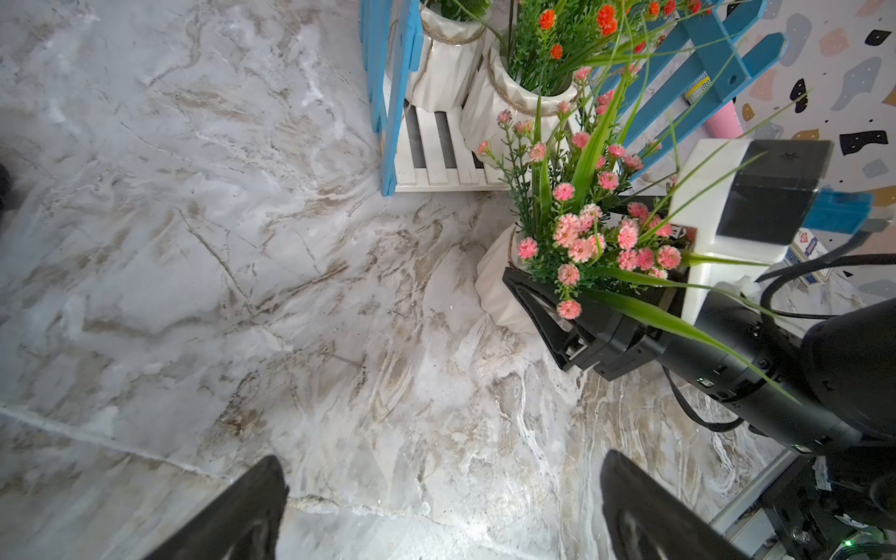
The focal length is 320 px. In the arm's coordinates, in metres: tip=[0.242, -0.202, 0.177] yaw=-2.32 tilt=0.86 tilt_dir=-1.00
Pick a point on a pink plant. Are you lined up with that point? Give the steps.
Pink plant: pixel (667, 255)
Spot straight below the gripper: (386, 437)
Gap right in the picture: about 0.115 m
Gap up in the picture: about 0.082 m
Picture right, in the arm's axes = (cos(yaw), sin(yaw)) = (cos(-2.32), sin(-2.32)) = (-0.681, -0.732)
Picture up, in the arm's axes = (-sin(yaw), cos(yaw)) = (0.732, -0.681)
Move = gap right * picture right + gap up * picture up = 0.115 * (-0.681, -0.732) + 0.082 * (0.732, -0.681) = (-0.018, -0.140) m
Goal = tip + move = (0.242, -0.202) + (-0.018, -0.140) = (0.224, -0.342) m
Length of the move = sqrt((-0.018)^2 + (-0.140)^2) = 0.141 m
Lined up (within 0.02 m)? 0.141 >= 0.02, so no
